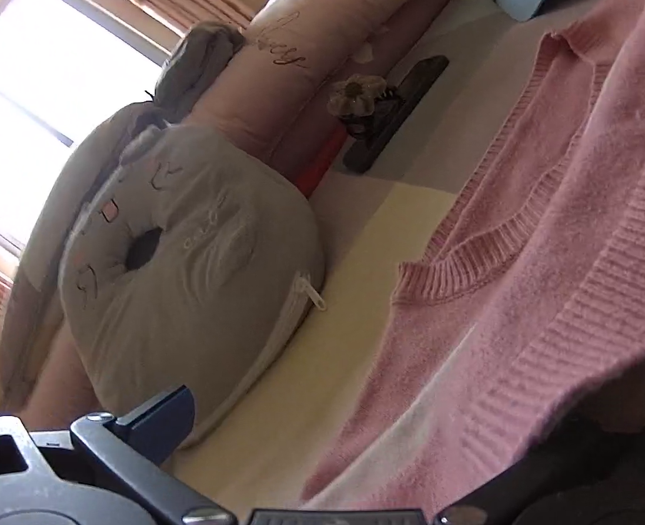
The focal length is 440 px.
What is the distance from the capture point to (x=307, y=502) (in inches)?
8.23

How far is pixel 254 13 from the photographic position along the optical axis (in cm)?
198.3

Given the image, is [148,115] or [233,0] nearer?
[148,115]

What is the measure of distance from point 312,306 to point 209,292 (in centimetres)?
9.0

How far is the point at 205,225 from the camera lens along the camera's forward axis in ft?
1.32

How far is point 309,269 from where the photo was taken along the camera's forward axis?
1.198ft

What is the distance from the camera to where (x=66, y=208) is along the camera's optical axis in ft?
2.02

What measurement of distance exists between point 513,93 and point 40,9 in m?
2.68

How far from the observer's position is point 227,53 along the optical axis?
0.58 m

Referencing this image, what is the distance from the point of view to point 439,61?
42.5cm

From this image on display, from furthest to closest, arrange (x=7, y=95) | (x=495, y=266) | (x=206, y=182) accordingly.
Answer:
(x=7, y=95)
(x=206, y=182)
(x=495, y=266)

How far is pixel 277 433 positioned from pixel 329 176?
0.33m

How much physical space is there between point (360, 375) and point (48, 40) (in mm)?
2626

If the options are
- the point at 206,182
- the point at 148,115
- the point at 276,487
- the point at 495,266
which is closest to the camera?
the point at 495,266

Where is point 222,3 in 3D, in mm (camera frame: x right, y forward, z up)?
(-513, 1910, 1320)

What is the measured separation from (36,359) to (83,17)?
215.3 cm

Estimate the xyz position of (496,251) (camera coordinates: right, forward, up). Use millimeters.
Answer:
(87, 207, 6)

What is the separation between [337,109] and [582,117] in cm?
29.8

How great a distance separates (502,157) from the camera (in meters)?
0.24

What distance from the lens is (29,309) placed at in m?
0.64

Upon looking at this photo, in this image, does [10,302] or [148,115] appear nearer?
[148,115]

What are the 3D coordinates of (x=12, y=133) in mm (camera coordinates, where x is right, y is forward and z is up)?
(-1776, 1970, 763)

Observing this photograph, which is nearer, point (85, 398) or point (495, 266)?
point (495, 266)
